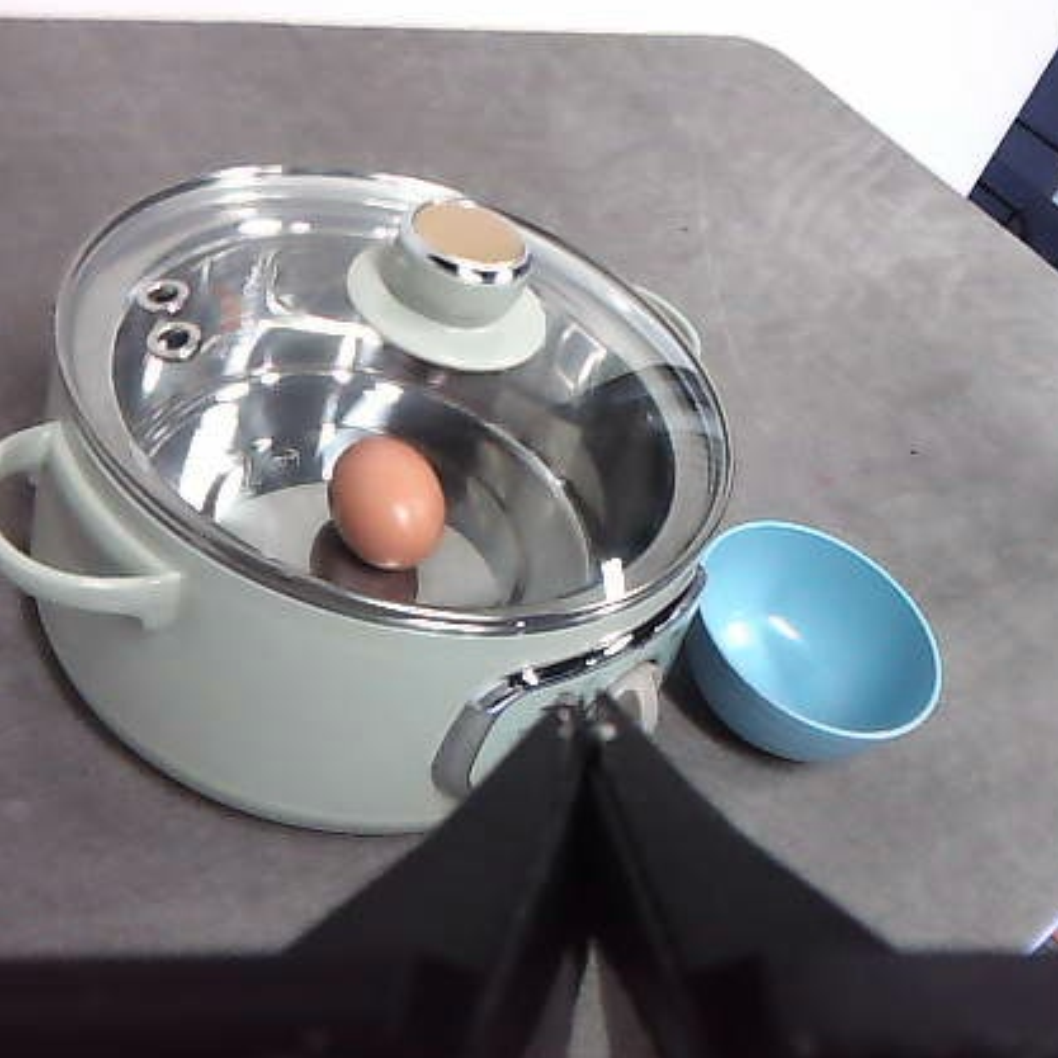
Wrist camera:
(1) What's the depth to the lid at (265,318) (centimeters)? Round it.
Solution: Around 46 centimeters
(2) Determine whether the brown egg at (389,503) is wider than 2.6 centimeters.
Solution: Yep
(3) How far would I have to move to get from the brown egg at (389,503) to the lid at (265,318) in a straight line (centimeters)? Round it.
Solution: Around 9 centimeters
